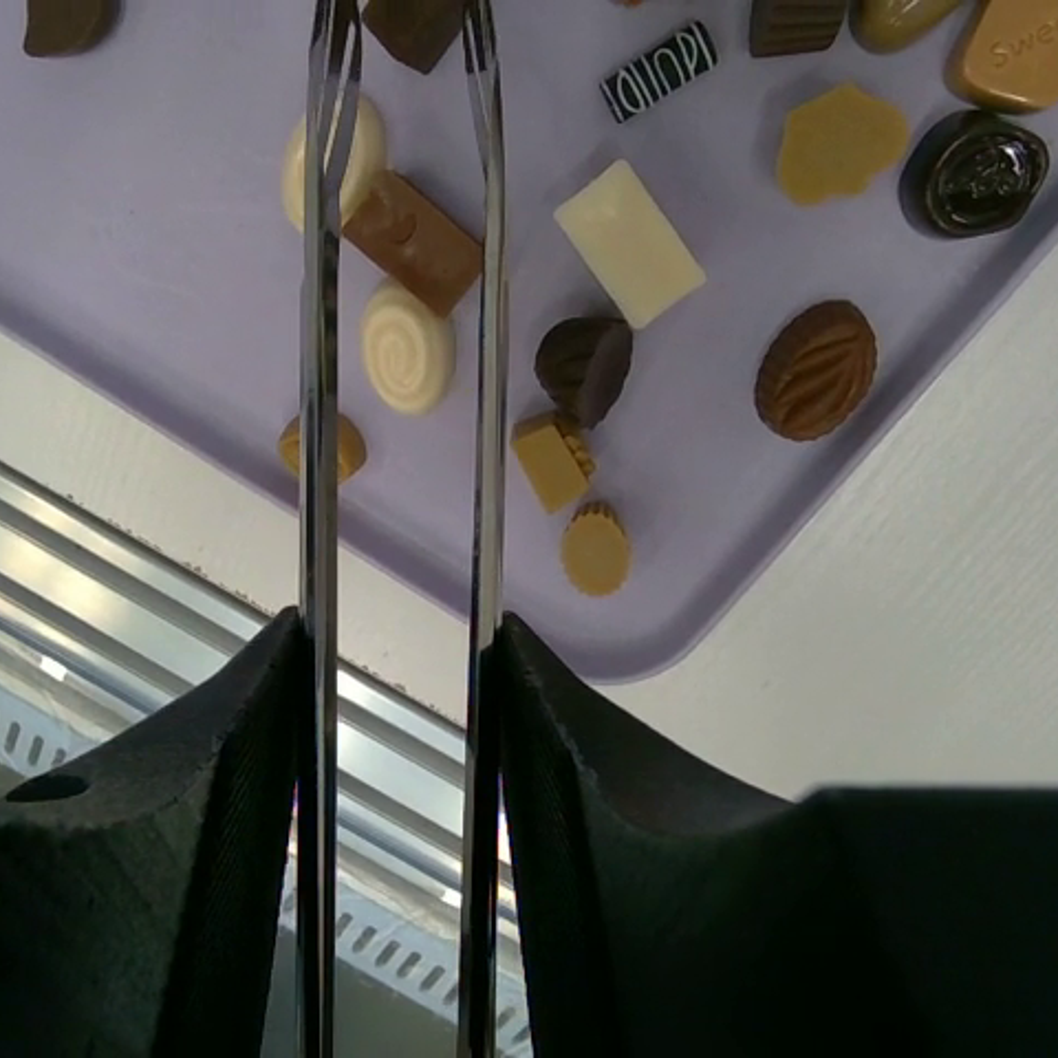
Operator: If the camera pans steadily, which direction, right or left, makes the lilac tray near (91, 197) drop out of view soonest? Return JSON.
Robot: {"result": "right"}
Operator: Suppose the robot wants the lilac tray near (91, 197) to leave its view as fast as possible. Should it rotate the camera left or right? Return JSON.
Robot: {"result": "right"}
